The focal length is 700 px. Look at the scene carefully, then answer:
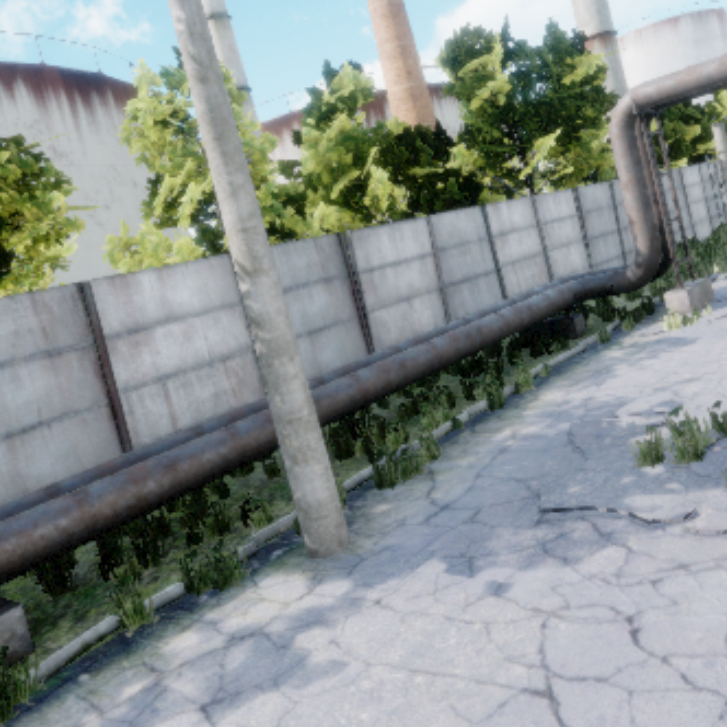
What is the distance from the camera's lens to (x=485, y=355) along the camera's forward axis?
16.8 m

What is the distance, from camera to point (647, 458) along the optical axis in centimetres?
769

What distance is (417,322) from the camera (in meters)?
16.7

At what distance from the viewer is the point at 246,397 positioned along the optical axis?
13.3 metres

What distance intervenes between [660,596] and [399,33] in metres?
73.0

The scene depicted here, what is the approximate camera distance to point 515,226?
2043 cm

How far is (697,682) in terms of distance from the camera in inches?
170

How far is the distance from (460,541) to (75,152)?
78.5 meters

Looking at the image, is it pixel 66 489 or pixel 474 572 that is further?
pixel 66 489

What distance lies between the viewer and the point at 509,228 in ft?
66.2

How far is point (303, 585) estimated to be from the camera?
7345 millimetres

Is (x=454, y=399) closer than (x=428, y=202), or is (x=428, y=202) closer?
(x=454, y=399)

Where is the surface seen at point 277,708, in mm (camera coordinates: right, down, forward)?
(-592, 2457, 5448)

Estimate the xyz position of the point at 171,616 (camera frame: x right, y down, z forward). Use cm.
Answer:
(-187, 248, 756)

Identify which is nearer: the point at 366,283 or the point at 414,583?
the point at 414,583

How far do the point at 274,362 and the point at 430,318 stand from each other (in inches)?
390

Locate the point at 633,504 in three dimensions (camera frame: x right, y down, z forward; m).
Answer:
(2.65, 1.35, 6.78)

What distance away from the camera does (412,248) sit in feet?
54.7

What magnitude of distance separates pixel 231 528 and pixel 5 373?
153 inches

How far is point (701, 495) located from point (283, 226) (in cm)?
1229

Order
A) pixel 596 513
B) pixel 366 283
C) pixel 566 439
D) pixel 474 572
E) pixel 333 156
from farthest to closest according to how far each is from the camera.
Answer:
pixel 333 156
pixel 366 283
pixel 566 439
pixel 596 513
pixel 474 572

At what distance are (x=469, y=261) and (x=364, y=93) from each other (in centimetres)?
1128

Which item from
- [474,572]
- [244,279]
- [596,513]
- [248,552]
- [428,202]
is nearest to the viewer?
[474,572]
